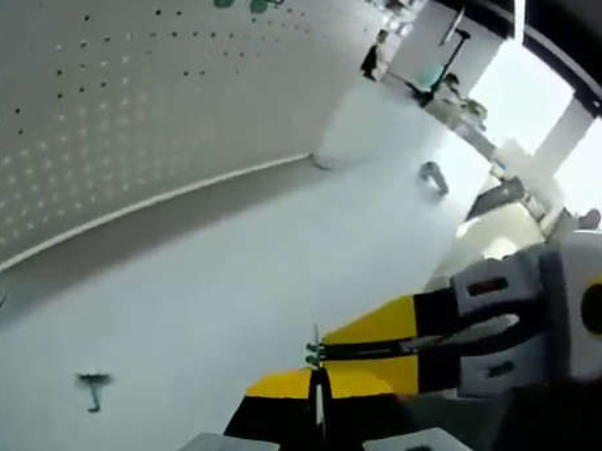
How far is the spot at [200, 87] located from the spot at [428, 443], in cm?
38.8 cm.

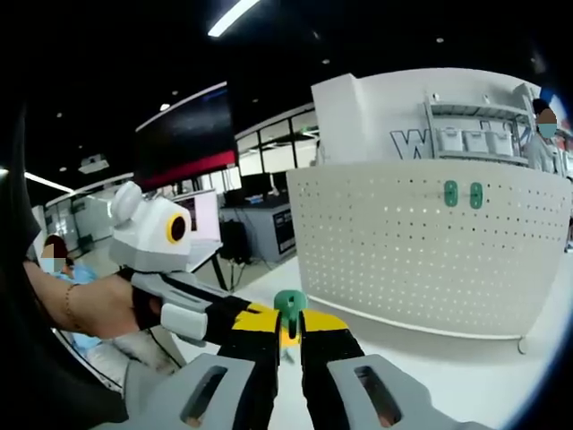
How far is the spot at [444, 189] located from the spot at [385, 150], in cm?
257.6 cm.

